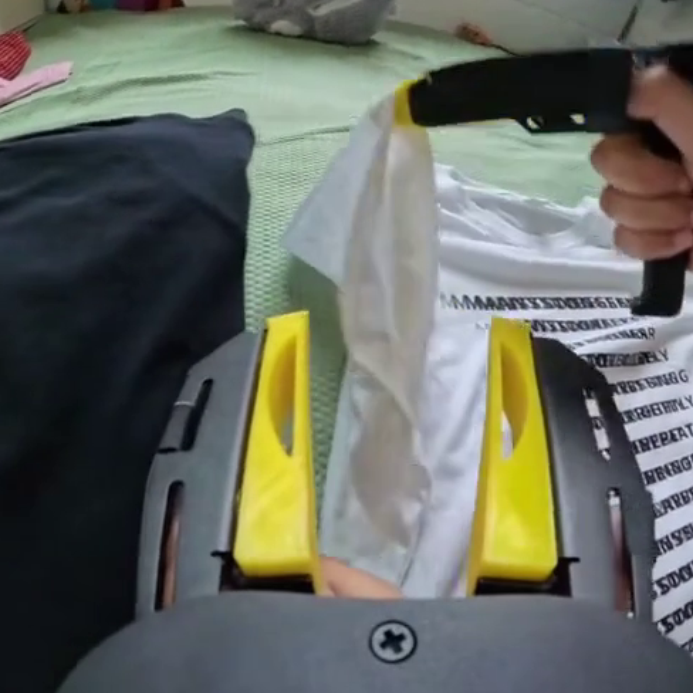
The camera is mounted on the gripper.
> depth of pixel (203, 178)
Pixel (203, 178) sits 23.0 centimeters from the camera.
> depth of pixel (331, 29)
Pixel (331, 29) sits 91.9 centimeters from the camera.
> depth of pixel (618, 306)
Pixel (618, 306) sits 38.1 centimeters from the camera.
